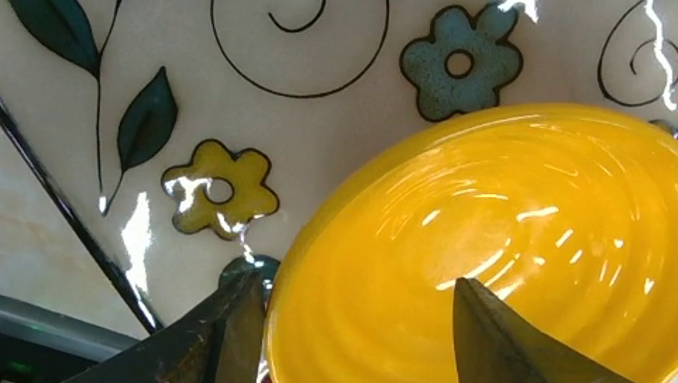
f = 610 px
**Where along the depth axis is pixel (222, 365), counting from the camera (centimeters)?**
Looks like 10.2 centimeters.

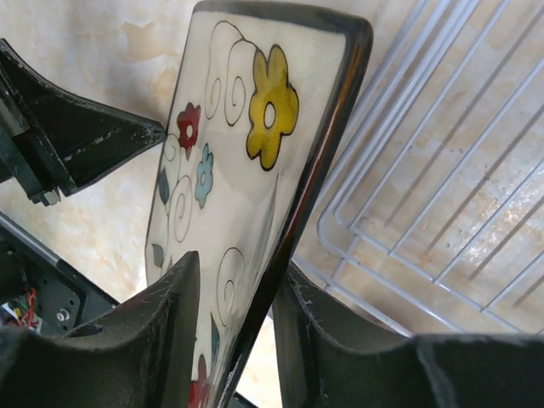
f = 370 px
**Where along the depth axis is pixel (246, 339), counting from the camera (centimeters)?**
Looks like 12.7 centimeters.

